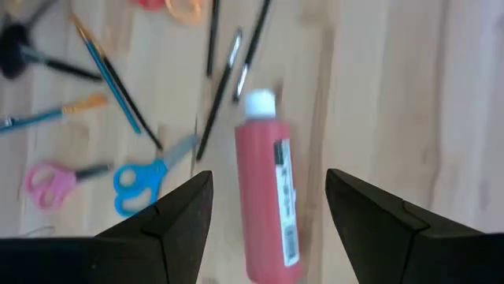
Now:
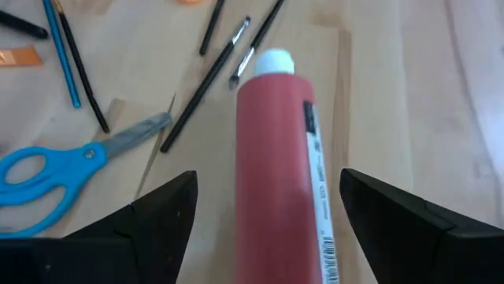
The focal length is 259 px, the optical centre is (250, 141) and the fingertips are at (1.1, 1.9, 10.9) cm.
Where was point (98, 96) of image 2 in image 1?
[149, 122]
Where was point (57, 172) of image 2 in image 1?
[143, 180]
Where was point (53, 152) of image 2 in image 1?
[138, 169]
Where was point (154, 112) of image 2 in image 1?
[186, 131]
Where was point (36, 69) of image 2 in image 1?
[104, 107]
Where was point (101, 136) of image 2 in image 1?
[159, 153]
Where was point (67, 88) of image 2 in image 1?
[127, 120]
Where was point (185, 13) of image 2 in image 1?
[188, 35]
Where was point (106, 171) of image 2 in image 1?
[168, 176]
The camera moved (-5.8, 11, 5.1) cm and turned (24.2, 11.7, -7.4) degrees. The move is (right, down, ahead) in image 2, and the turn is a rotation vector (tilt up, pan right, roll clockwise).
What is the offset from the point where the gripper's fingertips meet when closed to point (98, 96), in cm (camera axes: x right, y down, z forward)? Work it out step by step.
Match in image 1: (149, 122)
Lens distortion: small
Corrected for the turn = (149, 122) rotated by (-24.2, -11.7, 7.4) degrees = (70, 220)
Shift in y = 220 − 96 = 124 px
Pixels from centre = 220 − 141 = 79 px
Depth = (focal length × move down − pixels from centre × move ahead) / shift = (259 × 11 − 79 × 5.1) / 124 = (2849 − 402.9) / 124 = 2446.1 / 124 = 19.7 cm
Right of the camera = (x − centre x) × depth / focal length = (98 − 250) × 19.7 / 259 = -11.6 cm
Down from the camera = (y − centre y) × depth / focal length = (96 − 141) × 19.7 / 259 = -3.4 cm
From the fingertips = (right, down, depth) − fingertips = (-11.6, -3.4, 19.7) − (1.1, 1.9, 10.9) = (-12.7, -5.3, 8.8) cm
Between the fingers? no
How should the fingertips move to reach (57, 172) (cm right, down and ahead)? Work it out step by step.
Match in image 1: (143, 180)
Lens distortion: small
Corrected for the turn = (143, 180) rotated by (-24.2, -11.7, 7.4) degrees = (33, 298)
Shift in y = 298 − 172 = 126 px
Pixels from centre = 298 − 141 = 157 px
Depth = (focal length × move down − pixels from centre × move ahead) / shift = (259 × 11 − 157 × 5.1) / 126 = (2849 − 800.7) / 126 = 2048.3 / 126 = 16.3 cm
Right of the camera ≈ -12.4 cm
Down from the camera ≈ 2.0 cm
From the fingertips = (right, down, depth) − fingertips = (-12.4, 2.0, 16.3) − (1.1, 1.9, 10.9) = (-13.5, 0.1, 5.4) cm
Between the fingers? no
